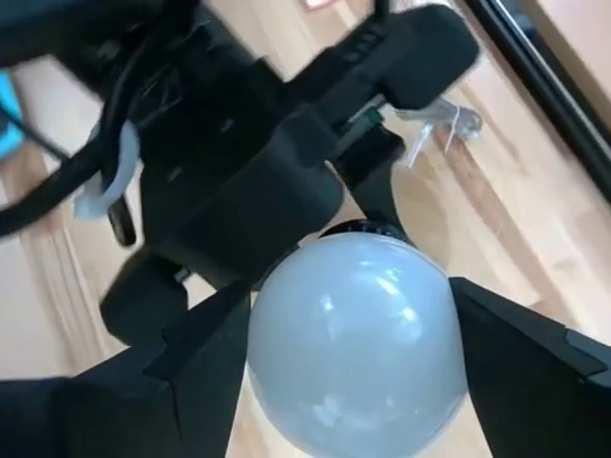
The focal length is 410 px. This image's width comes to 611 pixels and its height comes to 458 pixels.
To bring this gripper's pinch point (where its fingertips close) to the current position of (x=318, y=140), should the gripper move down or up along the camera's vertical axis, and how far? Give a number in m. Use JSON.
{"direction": "up", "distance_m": 0.041}

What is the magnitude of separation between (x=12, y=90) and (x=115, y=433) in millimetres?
539

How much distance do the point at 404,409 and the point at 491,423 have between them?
0.73 inches

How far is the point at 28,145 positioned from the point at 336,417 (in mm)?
493

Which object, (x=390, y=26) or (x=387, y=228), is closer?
(x=390, y=26)

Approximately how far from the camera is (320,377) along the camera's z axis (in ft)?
0.309

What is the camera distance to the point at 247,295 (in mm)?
96

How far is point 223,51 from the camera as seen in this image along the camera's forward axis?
5.46 inches

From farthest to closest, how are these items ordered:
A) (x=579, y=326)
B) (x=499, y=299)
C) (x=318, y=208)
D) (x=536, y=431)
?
(x=579, y=326) > (x=318, y=208) > (x=499, y=299) > (x=536, y=431)

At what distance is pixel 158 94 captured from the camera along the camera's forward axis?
137 mm

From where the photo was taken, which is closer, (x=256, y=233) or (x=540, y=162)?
(x=256, y=233)

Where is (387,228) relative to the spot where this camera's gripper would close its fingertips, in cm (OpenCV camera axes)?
(2.3, -1.9, 7.9)

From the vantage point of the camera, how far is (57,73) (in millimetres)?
480

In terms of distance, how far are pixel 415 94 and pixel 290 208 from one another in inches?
2.89

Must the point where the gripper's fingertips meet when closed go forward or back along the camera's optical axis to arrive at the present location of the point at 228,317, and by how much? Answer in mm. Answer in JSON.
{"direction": "back", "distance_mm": 25}

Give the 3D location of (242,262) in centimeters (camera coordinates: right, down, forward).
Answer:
(-1.8, 0.9, 11.7)

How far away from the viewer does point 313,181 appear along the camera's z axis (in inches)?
4.30

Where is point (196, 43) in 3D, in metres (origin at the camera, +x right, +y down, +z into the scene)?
(-0.036, -0.062, 0.138)

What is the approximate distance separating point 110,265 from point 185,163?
1.128 ft

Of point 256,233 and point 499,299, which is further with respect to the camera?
point 256,233

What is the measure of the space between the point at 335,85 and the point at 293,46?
41.8 centimetres

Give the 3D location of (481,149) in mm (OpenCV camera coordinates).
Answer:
(195, -88, 447)

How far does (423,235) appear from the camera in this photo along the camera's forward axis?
16.60 inches

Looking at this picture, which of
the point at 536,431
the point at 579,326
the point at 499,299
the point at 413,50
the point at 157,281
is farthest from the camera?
the point at 579,326

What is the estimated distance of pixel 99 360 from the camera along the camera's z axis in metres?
0.394

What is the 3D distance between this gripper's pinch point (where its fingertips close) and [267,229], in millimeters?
31

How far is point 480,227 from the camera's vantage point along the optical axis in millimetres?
423
